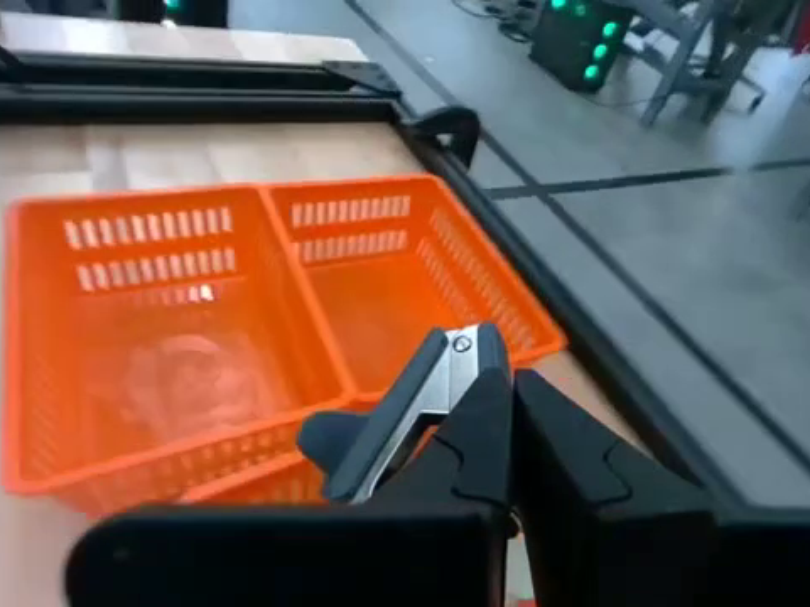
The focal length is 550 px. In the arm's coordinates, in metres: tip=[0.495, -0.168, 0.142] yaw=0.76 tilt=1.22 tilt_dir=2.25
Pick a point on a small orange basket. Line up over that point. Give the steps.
Small orange basket: pixel (172, 363)
Where the gripper would land: below the picture
Gap right in the picture ≈ -0.127 m
Gap up in the picture ≈ 0.115 m
Picture right, in the arm's axes = (cos(yaw), sin(yaw)) = (cos(0.76), sin(0.76)) = (0.725, 0.689)
Picture up, in the arm's axes = (-sin(yaw), cos(yaw)) = (-0.689, 0.725)
Move = gap right × picture right + gap up × picture up = -0.127 × (0.725, 0.689) + 0.115 × (-0.689, 0.725) = (-0.171, -0.004) m
Target = tip + move = (0.495, -0.168) + (-0.171, -0.004) = (0.324, -0.172) m
Length of the move = √((-0.171)² + (-0.004)²) = 0.171 m
Lined up before moving (within 0.02 m)? 0.171 ≥ 0.02, so no
